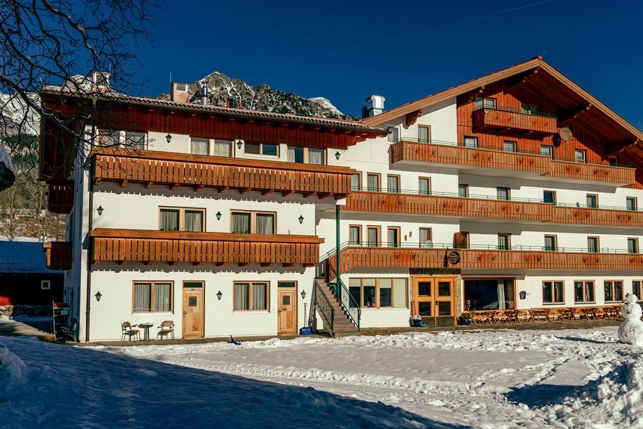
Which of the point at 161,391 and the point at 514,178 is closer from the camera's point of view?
the point at 161,391

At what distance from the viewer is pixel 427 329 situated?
3302 centimetres

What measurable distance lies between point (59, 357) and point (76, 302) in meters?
17.3

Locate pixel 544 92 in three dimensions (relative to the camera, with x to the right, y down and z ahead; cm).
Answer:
(1372, -749, 3973)

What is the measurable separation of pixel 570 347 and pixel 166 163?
17124 mm

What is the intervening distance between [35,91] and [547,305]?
34536 millimetres

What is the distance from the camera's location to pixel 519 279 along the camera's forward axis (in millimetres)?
38511

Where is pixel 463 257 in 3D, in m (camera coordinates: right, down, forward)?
(7.63, 2.29, 35.16)

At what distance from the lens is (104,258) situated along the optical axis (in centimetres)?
2594

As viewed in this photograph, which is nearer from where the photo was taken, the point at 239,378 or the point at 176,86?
the point at 239,378

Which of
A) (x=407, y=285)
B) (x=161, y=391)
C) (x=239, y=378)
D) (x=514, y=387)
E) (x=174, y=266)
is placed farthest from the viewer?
(x=407, y=285)

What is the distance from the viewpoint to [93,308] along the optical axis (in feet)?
86.9

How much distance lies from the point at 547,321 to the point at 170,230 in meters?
21.6

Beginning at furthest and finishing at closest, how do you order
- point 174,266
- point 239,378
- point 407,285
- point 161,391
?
point 407,285 > point 174,266 > point 239,378 > point 161,391

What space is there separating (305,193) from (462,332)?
394 inches

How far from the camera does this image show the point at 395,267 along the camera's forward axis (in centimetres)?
3423

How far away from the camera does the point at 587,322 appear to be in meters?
36.4

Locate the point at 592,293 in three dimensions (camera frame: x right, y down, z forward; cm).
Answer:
(1686, 492, 4059)

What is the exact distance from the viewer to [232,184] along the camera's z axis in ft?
92.2

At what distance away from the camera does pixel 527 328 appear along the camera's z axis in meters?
33.1

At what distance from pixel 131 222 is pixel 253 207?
5149 millimetres

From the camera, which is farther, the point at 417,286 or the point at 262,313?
the point at 417,286

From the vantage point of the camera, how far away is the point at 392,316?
3434 cm
